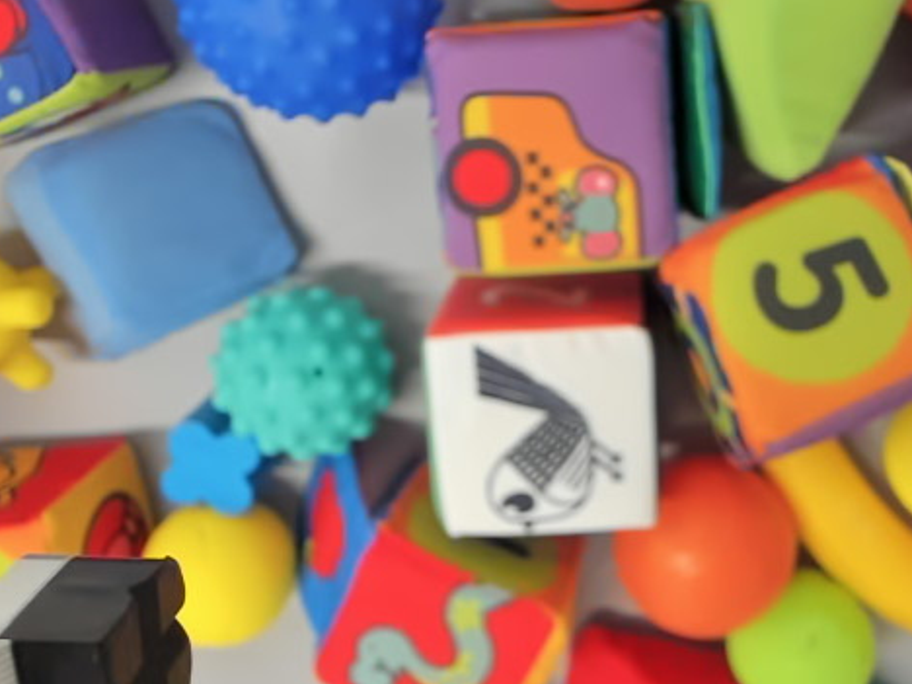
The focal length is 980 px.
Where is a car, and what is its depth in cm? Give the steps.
Position in the image: (552, 139)
Edge pixels: (447, 184), (634, 177)
Apparent size = sqrt((634 - 447)**2 + (184 - 177)**2) = 187 px
Real size ~ 5.9 cm
Depth = focal length * real size / apparent size = 980 * 5.9 / 187 = 30.9 cm
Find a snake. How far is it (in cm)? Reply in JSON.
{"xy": [464, 655], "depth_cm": 36.5}
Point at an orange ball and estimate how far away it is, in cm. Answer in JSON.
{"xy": [704, 546], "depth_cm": 36.2}
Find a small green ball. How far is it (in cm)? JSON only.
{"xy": [801, 646], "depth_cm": 38.8}
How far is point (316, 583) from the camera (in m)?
0.39
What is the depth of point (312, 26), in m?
0.30
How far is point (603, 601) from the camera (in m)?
0.44
